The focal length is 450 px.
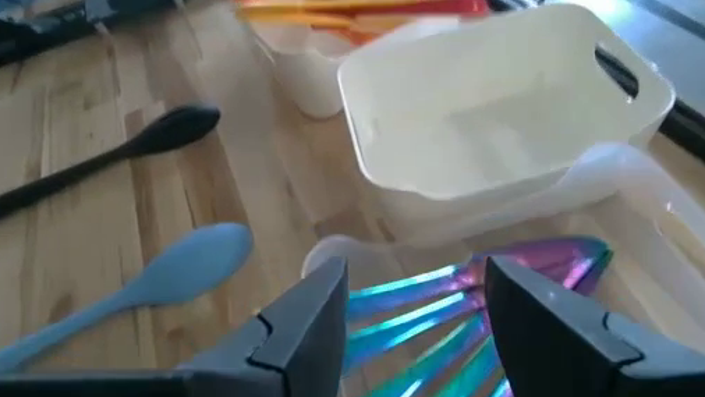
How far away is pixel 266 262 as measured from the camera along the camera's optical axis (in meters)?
0.342

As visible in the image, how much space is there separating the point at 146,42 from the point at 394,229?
0.460 metres

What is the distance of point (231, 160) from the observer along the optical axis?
1.376 ft

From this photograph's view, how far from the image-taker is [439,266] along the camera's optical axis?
0.309 m

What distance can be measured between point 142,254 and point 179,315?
73 mm

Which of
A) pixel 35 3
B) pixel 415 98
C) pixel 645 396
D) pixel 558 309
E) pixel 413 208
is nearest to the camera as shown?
pixel 645 396

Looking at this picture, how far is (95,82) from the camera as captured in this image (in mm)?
554

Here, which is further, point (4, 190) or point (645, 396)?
point (4, 190)

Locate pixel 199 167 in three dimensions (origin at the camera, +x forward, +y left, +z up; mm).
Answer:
(423, 139, 28)

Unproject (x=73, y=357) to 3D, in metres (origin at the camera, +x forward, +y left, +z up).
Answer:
(0.326, 0.195, -0.111)

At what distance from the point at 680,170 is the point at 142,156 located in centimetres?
46.4

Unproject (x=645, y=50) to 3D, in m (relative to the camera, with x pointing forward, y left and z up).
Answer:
(1.619, -1.107, 0.557)

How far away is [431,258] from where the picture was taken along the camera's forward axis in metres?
0.313

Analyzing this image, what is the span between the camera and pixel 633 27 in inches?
67.57

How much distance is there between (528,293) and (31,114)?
2.030 feet

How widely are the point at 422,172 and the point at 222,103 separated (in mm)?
238

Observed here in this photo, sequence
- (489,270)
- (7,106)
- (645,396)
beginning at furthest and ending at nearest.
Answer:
(7,106) → (489,270) → (645,396)

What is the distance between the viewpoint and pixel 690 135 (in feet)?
1.043

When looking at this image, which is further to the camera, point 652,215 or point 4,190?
point 4,190

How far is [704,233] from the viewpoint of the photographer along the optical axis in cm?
27.6

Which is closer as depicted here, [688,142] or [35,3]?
[688,142]

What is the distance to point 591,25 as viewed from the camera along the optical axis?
12.64 inches

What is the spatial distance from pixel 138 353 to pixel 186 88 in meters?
0.299
